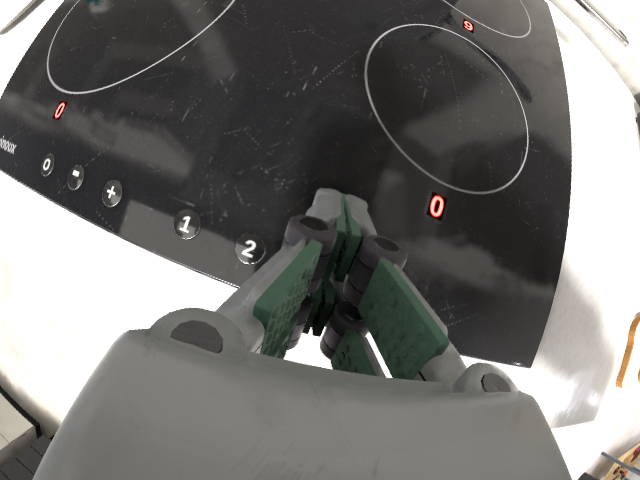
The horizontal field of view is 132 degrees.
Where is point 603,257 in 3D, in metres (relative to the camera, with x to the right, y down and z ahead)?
(0.323, 0.020, 0.197)

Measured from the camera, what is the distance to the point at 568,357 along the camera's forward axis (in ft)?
0.612

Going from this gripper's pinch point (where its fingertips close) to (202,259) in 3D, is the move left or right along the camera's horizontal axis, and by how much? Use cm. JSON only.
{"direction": "left", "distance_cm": 7.0}

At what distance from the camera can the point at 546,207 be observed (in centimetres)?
17.8

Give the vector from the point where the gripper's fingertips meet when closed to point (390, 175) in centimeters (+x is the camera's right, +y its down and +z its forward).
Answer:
(3.9, -4.5, 3.2)

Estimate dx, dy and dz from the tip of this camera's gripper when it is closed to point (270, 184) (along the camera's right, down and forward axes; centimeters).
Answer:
(-3.2, -3.7, 2.4)

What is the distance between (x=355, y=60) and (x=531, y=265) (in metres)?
0.202

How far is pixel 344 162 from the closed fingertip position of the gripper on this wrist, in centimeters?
6.0

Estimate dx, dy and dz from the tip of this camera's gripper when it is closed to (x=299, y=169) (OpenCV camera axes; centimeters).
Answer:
(-1.5, -4.6, 2.6)

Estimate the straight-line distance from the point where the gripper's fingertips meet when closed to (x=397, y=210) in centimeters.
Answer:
5.8

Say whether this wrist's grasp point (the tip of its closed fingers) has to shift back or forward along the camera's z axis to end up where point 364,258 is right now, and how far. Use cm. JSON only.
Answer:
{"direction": "back", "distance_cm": 4.3}

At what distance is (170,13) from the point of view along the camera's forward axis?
14.7 cm

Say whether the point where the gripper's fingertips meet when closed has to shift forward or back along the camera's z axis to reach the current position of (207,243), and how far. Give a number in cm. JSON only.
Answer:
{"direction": "forward", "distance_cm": 1.9}

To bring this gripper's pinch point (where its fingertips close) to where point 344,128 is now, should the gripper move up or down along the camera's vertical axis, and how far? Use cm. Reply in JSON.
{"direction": "up", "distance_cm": 7.4}

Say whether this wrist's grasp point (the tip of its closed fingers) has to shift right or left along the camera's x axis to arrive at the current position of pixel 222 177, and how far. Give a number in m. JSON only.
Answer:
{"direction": "left", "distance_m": 0.060}

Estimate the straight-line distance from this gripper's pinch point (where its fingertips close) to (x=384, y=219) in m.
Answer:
0.050

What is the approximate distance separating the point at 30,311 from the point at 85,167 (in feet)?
5.463

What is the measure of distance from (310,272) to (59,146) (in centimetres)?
21.9

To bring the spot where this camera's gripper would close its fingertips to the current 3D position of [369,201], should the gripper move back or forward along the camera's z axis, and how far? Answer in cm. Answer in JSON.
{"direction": "forward", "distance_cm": 3.0}

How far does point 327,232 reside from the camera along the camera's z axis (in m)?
0.084
